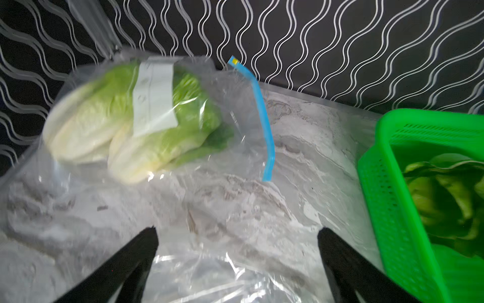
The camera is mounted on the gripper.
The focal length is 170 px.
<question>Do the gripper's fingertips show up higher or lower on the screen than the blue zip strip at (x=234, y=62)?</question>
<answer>lower</answer>
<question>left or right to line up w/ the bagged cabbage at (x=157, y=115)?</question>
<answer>left</answer>
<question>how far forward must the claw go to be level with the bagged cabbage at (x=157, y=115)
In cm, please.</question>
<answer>14.9</answer>
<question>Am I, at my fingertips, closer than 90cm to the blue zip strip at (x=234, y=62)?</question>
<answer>yes</answer>
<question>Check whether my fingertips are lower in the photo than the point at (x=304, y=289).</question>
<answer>no</answer>
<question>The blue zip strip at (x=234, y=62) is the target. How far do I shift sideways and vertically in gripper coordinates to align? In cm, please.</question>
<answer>0.9 left, then 6.7 up</answer>
